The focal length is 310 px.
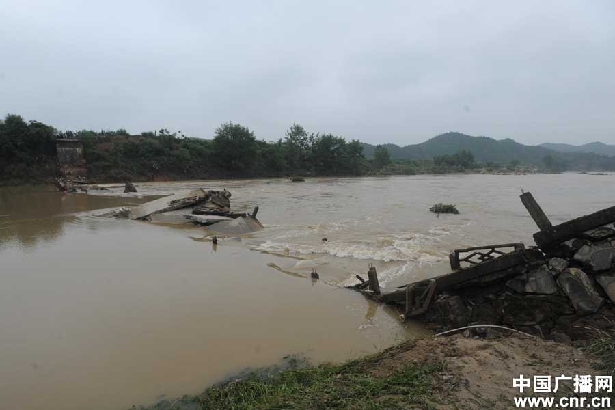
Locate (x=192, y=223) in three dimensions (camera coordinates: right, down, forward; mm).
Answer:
(-4909, 772, 13375)

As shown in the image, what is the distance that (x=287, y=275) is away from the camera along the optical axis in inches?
283

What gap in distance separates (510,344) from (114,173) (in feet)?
153

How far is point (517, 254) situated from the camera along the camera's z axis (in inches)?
176

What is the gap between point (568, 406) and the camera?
250 cm

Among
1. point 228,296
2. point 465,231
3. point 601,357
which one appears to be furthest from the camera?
point 465,231

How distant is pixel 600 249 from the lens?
402 cm

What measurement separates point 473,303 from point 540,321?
36.2 inches

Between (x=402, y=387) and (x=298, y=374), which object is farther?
(x=298, y=374)

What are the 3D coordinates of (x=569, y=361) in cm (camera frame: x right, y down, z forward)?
(263, 157, 315)

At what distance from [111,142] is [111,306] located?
4871cm

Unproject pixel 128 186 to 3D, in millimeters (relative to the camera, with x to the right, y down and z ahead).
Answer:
(-15531, -1574, 27266)

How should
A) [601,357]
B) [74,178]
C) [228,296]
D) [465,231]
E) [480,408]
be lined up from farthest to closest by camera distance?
[74,178] > [465,231] > [228,296] > [601,357] > [480,408]

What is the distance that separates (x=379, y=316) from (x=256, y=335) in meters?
2.14

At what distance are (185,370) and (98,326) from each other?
6.02ft

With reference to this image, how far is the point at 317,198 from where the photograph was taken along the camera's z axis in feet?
80.5

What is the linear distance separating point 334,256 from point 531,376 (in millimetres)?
6222

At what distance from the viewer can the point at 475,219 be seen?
49.1ft

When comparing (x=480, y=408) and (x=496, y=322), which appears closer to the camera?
(x=480, y=408)

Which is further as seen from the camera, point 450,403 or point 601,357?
point 601,357

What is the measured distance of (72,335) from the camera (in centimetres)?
434

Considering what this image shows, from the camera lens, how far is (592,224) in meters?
4.15

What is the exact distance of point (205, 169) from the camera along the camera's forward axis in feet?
172
